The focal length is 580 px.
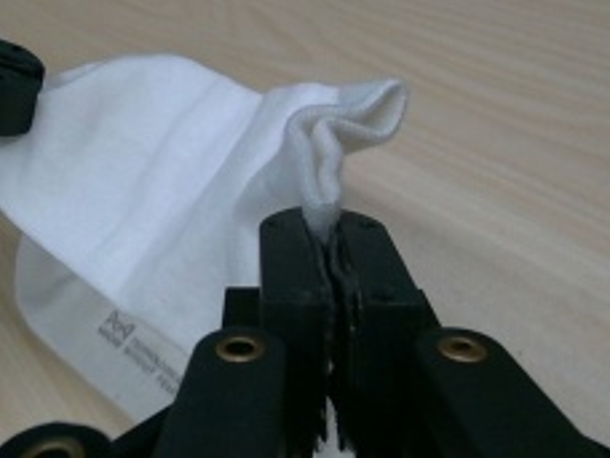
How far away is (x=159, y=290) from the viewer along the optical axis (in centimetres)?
15.1

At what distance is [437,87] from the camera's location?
0.269 m

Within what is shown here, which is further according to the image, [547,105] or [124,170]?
[547,105]

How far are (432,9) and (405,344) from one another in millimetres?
267

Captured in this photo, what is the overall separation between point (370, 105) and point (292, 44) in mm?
200

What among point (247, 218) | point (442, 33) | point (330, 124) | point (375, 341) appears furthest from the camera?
point (442, 33)

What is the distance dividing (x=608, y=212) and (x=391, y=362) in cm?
17.0

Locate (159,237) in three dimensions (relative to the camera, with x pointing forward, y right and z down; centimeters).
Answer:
(16.4, -4.2, 0.2)

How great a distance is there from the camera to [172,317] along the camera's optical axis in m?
0.144

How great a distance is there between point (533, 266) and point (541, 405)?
156 millimetres

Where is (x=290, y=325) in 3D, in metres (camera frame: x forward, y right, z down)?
(0.078, -0.002, 0.013)

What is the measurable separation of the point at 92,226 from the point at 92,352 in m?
0.064

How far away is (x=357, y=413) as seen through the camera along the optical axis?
7.7cm

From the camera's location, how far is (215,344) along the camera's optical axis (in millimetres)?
71

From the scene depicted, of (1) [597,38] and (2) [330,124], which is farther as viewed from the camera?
(1) [597,38]

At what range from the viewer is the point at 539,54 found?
269mm

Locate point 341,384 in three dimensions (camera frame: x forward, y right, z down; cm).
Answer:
(8.1, 0.5, 2.1)

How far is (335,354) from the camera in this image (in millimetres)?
84

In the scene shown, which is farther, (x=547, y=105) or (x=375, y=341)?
(x=547, y=105)

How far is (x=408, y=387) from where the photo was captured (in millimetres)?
75

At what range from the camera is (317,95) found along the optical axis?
14.8 centimetres

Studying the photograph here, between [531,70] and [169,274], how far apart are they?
19.5 cm

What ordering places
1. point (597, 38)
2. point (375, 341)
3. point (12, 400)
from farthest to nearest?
point (597, 38), point (12, 400), point (375, 341)
